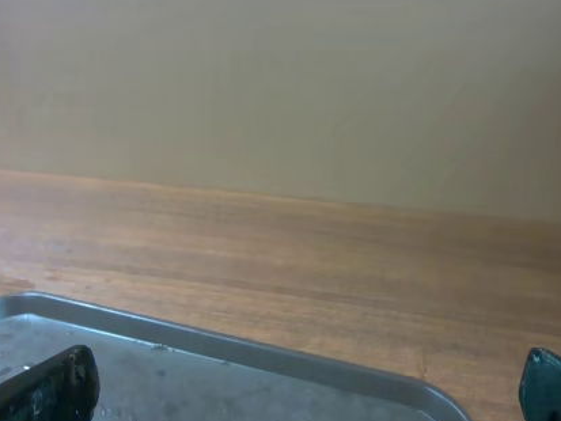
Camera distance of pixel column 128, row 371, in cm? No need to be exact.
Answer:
34
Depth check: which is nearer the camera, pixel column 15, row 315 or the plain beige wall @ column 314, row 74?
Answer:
pixel column 15, row 315
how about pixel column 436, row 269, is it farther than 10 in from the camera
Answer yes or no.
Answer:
Yes
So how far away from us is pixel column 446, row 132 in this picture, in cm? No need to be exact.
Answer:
57
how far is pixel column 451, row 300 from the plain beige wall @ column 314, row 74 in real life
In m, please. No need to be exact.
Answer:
0.32
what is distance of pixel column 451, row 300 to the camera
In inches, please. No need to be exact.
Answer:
17
